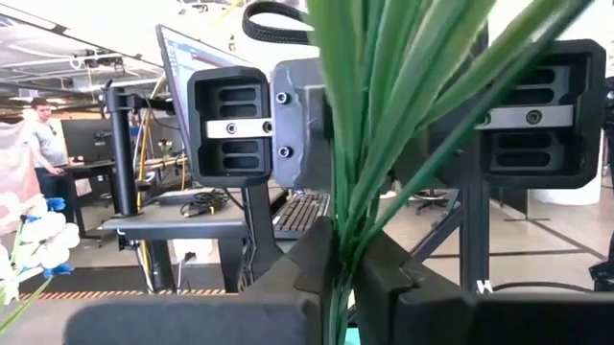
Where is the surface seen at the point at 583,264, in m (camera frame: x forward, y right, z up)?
(2.346, 2.091, -0.684)

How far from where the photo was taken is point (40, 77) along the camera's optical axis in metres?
4.342

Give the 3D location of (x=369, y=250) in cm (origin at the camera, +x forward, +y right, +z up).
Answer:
(7.9, 1.5, -1.9)

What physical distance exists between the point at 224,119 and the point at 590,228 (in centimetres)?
392.6

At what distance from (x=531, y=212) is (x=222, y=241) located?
12.385 ft

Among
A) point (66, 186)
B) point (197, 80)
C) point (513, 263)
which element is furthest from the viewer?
point (66, 186)

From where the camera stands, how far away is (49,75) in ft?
14.330

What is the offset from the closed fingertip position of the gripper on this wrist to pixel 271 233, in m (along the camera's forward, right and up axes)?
(0.443, -0.077, -0.084)

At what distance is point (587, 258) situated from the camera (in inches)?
95.77

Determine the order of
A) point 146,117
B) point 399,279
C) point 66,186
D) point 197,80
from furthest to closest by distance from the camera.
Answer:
point 66,186
point 146,117
point 197,80
point 399,279

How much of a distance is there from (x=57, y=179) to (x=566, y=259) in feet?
16.832

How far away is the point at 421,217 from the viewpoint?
3.531 meters

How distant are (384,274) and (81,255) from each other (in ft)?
13.379

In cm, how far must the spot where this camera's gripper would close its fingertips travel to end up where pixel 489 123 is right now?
6.9

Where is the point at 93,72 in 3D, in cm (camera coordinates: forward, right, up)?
(451.9, -317.8, 151.8)

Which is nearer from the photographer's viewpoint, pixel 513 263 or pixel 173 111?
pixel 173 111

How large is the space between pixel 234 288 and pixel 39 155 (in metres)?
4.070

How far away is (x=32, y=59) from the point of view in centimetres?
425.9

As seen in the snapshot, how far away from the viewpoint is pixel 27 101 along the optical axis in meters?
4.305

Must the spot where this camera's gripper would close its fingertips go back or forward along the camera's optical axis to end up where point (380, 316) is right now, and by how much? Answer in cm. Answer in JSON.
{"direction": "back", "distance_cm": 4.5}

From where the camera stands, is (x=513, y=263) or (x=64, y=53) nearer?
(x=513, y=263)

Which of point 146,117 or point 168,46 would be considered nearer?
point 168,46

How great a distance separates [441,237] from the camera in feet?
1.675

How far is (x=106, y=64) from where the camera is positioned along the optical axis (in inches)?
179.41

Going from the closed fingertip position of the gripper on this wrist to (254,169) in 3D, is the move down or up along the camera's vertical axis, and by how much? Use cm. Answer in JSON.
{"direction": "up", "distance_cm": 2.2}

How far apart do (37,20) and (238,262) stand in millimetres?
3356

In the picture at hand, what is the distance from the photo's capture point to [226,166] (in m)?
0.146
